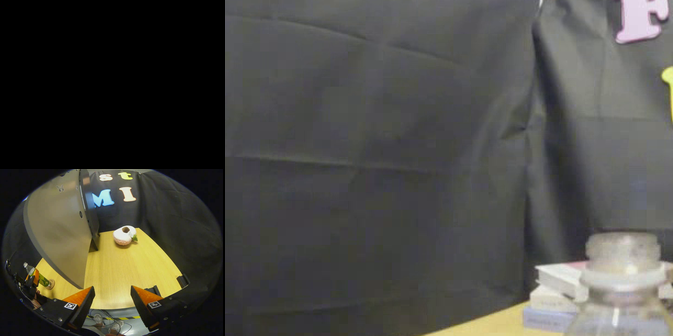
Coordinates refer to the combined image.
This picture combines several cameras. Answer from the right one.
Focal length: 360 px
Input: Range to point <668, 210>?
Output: 81.2cm
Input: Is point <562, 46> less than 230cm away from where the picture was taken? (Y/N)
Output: Y
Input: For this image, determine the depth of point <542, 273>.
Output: 61.5cm
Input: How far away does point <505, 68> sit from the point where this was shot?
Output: 124.7cm
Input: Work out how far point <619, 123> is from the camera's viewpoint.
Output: 99.2cm
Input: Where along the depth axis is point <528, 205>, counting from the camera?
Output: 113.2cm
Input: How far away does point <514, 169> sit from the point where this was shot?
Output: 114.0cm
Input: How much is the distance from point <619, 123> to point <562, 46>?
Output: 46.3cm
